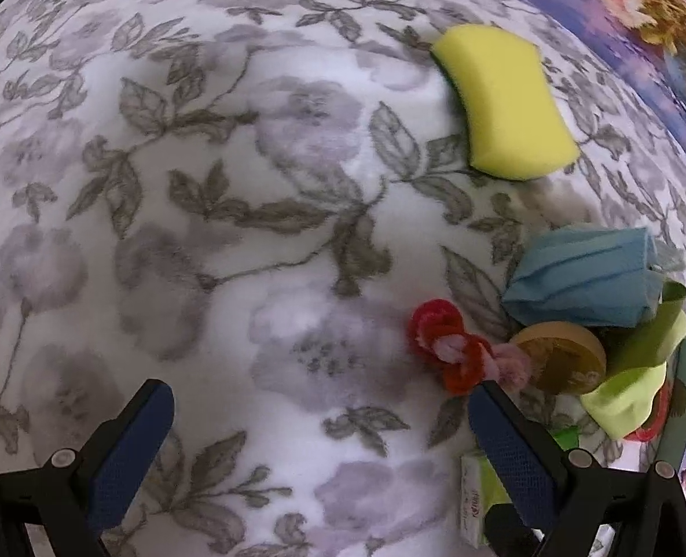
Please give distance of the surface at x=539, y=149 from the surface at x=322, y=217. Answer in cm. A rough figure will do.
It comes to 13 cm.

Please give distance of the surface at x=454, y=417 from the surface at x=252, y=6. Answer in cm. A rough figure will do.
It comes to 30 cm.

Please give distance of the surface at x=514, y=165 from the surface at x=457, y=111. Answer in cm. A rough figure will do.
It comes to 6 cm.

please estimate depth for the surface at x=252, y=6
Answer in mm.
Approximately 200 mm.

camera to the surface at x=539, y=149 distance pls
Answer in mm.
It's roughly 168 mm from the lens.

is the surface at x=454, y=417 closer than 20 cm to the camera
Yep.

